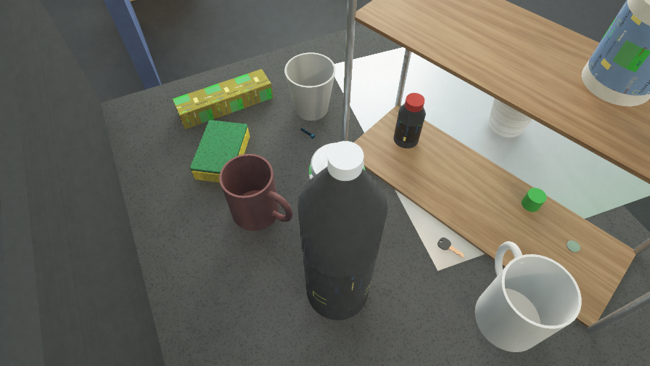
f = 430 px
Order the point at (317, 77) and the key at (448, 245) by distance to the camera: which is closest?
key at (448, 245)
Would you say the sponge at (218, 149) is behind the mug at (531, 296), depth-wise, from the camera's view?
Yes
What's the range from the camera to the coin at (573, 246) (millimetres)? Number only.
643
How far away from the viewer does the point at (228, 93) sit (millimetres)? Number only.
781
Which one is farther, camera-wise: the point at (259, 75) or the point at (202, 216)?
point at (259, 75)
Let me check the distance from the mug at (531, 296) to the coin at (573, 246). Answer in millimetres. Number only.
117
Give me the range from the camera to the point at (114, 153). Answer in millimetres. Number only.
753
Can you tell how far the point at (548, 216) is from the camera (millimetres)? Number only.
674
